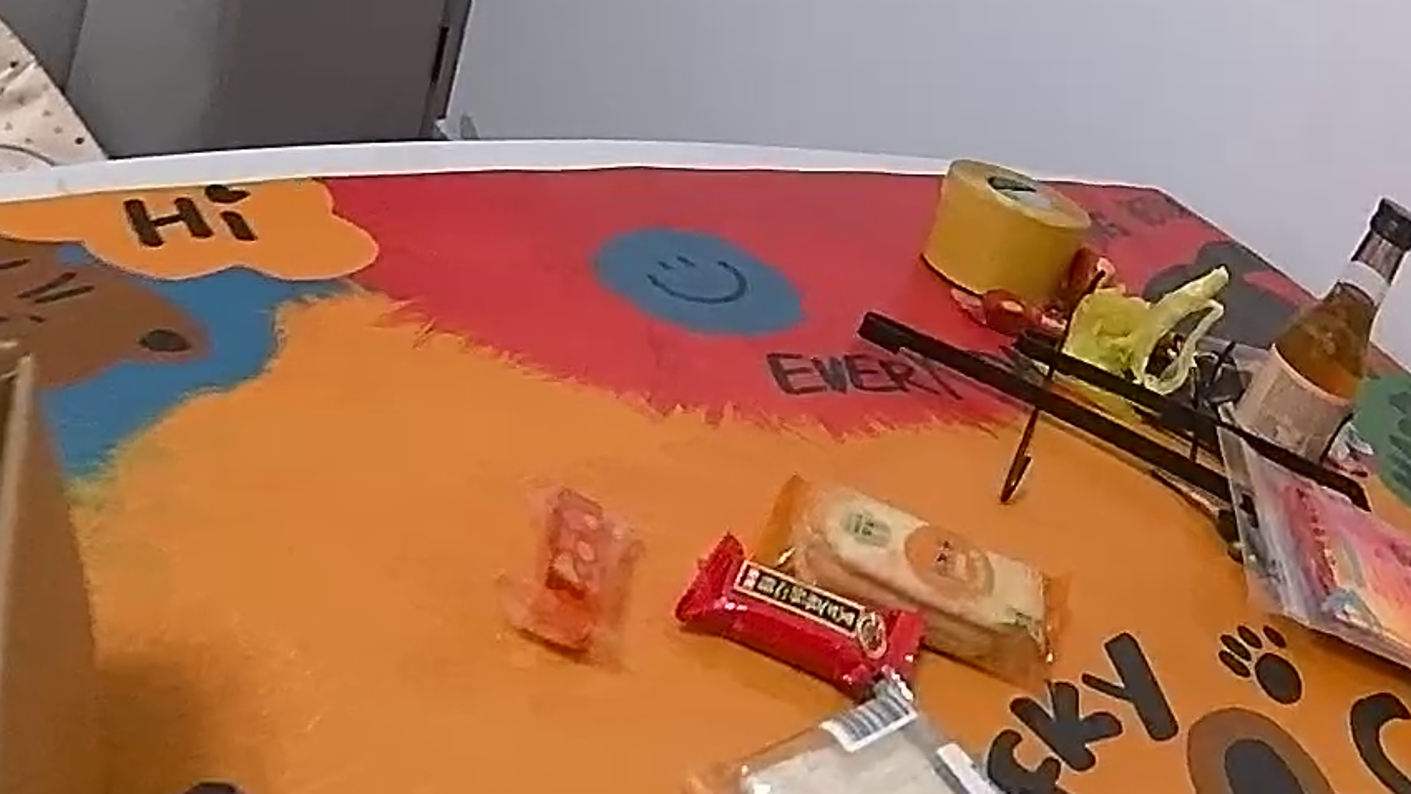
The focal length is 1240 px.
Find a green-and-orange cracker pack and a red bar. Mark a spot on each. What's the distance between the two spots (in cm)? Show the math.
Green-and-orange cracker pack: pixel (917, 545), depth ≈ 39.3 cm
Red bar: pixel (794, 618), depth ≈ 36.3 cm
Offset across the image ≈ 4.9 cm
Depth offset = 39.3 − 36.3 = 3.0 cm
Distance = √(offset across the image² + depth offset²) = √(4.9² + 3.0²) = 5.7 cm
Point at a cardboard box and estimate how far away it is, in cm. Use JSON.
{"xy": [7, 560], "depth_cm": 18.6}
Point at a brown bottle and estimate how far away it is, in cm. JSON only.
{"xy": [1332, 349], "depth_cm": 53.1}
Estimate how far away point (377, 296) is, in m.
0.474
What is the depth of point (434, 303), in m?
0.479
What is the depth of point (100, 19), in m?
0.910
